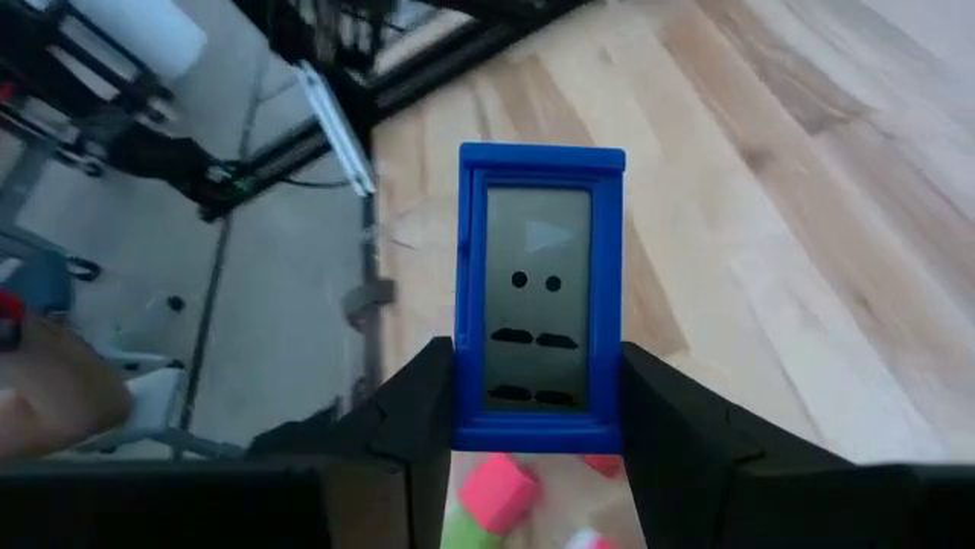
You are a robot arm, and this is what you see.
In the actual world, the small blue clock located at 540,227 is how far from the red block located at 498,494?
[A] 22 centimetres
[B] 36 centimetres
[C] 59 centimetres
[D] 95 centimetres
[A]
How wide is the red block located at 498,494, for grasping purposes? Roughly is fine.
4 centimetres
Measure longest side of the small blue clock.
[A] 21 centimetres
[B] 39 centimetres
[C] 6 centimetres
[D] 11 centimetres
[C]
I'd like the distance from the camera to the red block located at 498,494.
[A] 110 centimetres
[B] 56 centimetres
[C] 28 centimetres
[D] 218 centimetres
[C]
